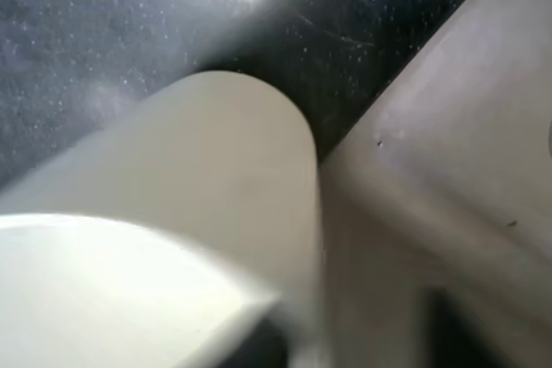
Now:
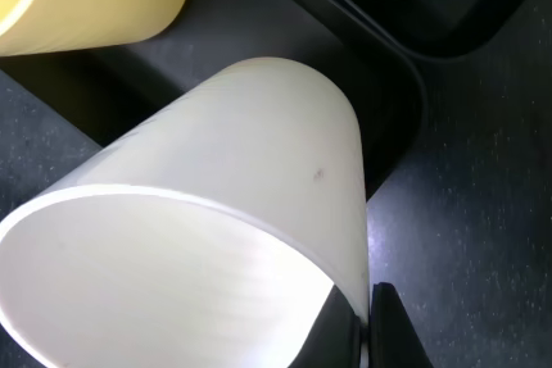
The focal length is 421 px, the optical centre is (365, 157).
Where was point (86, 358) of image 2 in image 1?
moved
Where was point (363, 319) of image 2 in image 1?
on the gripper
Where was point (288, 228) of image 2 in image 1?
moved
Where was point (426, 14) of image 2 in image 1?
out of view
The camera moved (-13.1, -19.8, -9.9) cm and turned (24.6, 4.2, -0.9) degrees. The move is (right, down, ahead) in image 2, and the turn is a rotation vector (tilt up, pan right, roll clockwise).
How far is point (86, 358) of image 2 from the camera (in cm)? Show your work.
In image 1: it moved, so can't triangulate
Estimated depth ≈ 9.6 cm
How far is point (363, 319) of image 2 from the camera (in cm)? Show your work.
In image 1: it moves with the camera, so can't triangulate
Estimated depth ≈ 7.8 cm
